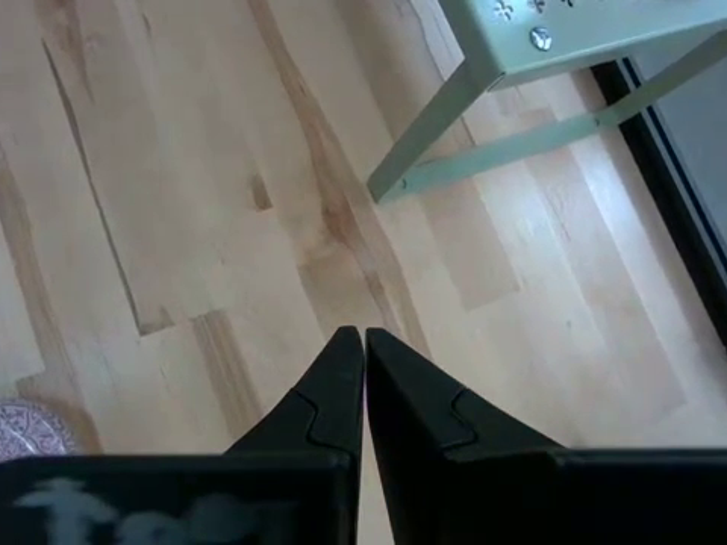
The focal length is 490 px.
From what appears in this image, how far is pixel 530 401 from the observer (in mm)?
301

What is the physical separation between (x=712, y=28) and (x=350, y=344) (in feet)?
0.765

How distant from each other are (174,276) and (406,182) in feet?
0.484

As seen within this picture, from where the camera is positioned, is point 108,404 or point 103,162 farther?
point 103,162

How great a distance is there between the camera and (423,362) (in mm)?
86

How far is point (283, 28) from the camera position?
30.2 cm

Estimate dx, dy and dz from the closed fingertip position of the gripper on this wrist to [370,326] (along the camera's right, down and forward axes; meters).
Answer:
(0.001, 0.012, 0.167)

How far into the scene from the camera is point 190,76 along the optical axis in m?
0.274

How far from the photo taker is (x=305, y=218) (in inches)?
10.95

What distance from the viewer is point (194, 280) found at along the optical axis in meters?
0.250

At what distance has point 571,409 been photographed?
310mm

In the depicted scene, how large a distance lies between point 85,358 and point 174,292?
5.1 centimetres

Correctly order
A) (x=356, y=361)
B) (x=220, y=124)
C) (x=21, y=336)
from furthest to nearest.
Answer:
(x=220, y=124), (x=21, y=336), (x=356, y=361)

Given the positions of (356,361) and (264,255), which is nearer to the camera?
(356,361)

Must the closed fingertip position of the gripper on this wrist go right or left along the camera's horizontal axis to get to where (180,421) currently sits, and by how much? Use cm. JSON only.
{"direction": "left", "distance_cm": 9.1}

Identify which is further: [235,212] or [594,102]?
[594,102]

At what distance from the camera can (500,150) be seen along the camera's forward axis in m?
0.337

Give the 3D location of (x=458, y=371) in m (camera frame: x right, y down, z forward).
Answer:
(0.054, 0.057, 0.290)

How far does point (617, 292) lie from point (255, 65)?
0.277m

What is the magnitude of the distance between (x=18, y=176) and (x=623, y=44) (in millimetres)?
276

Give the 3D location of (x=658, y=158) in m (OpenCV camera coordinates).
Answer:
(0.209, -0.081, 0.365)

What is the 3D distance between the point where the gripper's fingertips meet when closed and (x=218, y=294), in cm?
16.3

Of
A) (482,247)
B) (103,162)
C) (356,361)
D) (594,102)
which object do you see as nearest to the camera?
(356,361)

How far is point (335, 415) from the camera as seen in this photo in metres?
0.067

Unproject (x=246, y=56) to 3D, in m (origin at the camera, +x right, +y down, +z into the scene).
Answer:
(-0.070, -0.129, 0.289)

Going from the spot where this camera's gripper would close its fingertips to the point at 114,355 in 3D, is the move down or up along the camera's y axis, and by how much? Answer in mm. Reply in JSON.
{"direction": "down", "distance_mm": 21}

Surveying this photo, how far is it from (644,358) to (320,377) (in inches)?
12.79
